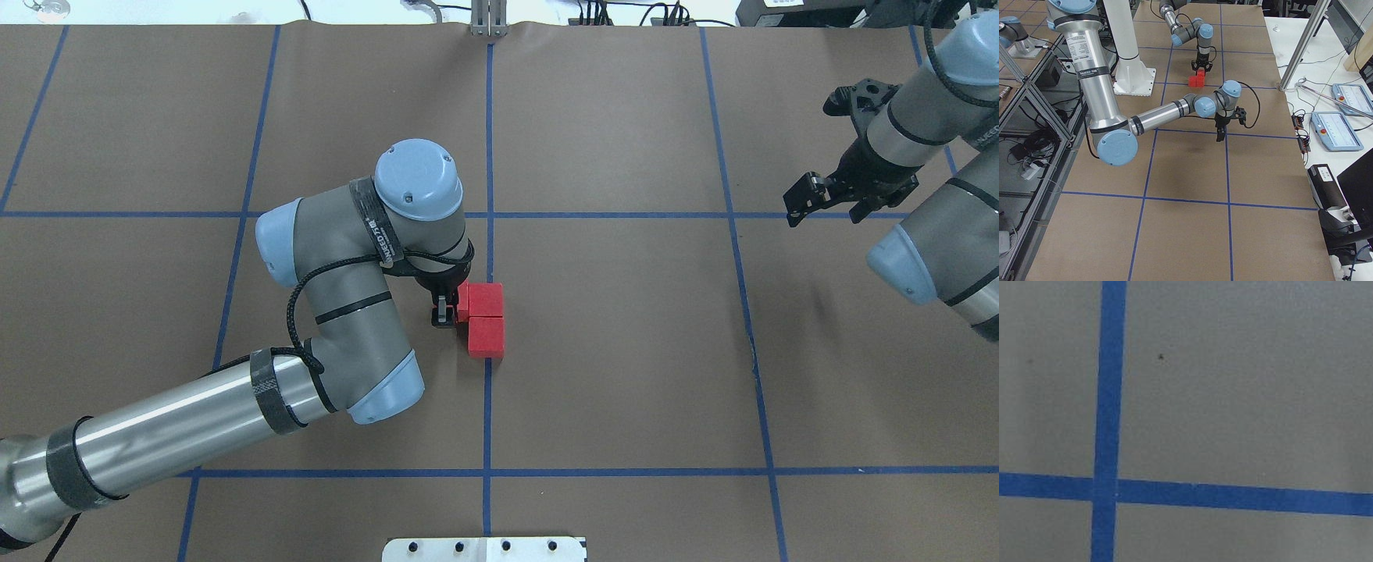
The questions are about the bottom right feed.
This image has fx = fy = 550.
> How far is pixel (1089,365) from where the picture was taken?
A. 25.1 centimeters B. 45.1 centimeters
A.
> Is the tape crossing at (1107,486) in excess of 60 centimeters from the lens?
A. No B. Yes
A.
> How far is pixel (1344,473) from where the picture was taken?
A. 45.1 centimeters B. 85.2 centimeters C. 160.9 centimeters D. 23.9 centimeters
D.
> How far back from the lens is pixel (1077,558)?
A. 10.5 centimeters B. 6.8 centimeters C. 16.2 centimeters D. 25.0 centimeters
D.
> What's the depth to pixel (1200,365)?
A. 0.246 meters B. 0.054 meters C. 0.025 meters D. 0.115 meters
A.
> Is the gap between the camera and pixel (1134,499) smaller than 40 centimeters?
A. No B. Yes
B.
